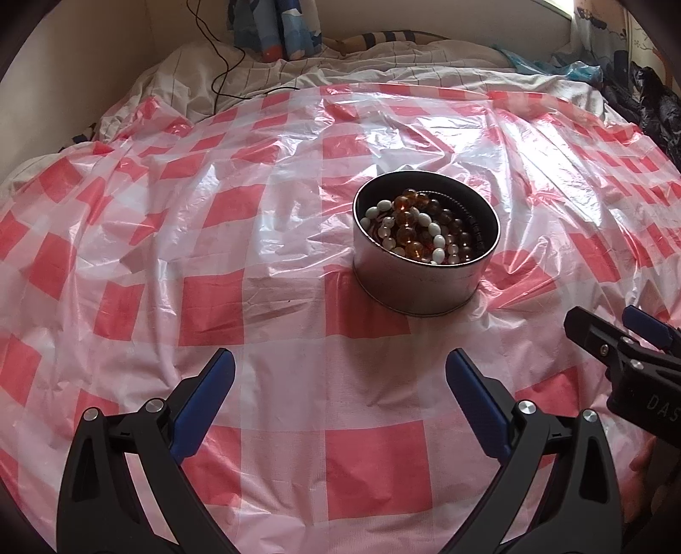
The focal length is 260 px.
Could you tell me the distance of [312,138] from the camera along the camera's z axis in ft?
1.040

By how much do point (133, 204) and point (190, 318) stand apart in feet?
0.681

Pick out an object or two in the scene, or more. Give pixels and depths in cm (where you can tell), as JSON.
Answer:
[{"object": "round metal tin", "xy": [426, 281], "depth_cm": 13.7}, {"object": "red-and-white checked plastic sheet", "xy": [264, 239], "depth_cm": 19.7}, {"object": "black cable", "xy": [221, 56]}]

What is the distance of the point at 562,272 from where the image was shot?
14.0 cm

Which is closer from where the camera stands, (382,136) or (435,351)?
(435,351)

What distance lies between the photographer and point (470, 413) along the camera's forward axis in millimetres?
78

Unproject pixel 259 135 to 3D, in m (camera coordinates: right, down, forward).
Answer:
(-0.112, -0.202, 0.323)

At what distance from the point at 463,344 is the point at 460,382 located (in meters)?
0.061

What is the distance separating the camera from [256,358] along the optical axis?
15.2 cm

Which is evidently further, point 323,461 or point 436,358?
point 436,358

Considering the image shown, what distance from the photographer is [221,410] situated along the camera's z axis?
136 mm

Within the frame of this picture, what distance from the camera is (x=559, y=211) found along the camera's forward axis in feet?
0.635

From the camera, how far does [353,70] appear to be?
0.514 metres

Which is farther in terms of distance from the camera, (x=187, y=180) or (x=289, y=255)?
(x=187, y=180)

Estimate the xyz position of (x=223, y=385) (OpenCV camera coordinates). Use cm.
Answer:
(-4.6, 4.3, 9.1)

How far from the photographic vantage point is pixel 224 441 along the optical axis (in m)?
0.124

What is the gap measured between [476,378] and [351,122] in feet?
1.208

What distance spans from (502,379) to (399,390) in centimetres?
6.3
